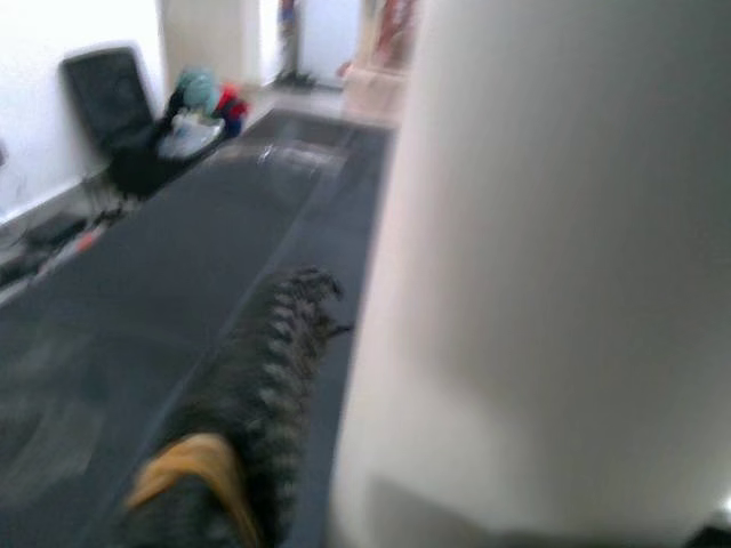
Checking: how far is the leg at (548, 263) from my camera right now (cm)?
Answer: 5.9 cm.
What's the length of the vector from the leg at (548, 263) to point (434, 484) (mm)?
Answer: 36 mm.
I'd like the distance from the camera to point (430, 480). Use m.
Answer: 0.067 m.
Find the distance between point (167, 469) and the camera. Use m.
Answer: 0.067 m.
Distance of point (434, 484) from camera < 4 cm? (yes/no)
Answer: No.
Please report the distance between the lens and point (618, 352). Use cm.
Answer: 6.0 cm.
